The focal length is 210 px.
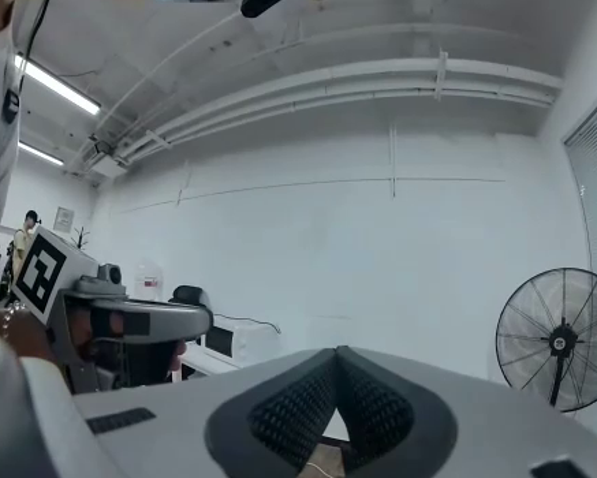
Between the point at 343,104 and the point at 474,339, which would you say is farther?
the point at 343,104

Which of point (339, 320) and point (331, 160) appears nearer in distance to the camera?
point (339, 320)

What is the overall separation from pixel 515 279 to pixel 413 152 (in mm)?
1313

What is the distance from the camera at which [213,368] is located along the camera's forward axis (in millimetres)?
1149

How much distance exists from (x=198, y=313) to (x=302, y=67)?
2.38 meters

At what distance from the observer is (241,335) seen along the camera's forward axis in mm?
1185

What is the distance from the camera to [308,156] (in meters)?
1.93

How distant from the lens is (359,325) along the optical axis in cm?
139.5

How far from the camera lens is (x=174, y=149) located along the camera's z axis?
308.0cm

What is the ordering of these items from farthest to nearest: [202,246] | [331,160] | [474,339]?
[202,246]
[331,160]
[474,339]

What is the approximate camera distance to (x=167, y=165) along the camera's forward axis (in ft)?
9.92

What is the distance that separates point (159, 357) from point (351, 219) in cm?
155.6

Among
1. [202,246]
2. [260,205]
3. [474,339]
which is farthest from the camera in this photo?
[202,246]

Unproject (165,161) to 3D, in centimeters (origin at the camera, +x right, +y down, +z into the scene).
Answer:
(-217.2, -124.1, 308.9)

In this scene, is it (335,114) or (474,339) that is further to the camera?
(335,114)

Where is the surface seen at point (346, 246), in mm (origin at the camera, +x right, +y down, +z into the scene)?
(369, 57, 1574)

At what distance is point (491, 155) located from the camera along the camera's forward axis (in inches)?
48.64

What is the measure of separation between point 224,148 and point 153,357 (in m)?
2.74

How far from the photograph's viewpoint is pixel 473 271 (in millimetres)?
1143

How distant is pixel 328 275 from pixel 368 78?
156.3 centimetres

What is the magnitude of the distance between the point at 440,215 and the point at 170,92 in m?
3.48

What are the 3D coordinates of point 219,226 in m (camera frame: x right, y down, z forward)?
(-0.839, -0.139, 2.179)

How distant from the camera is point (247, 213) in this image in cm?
204.6
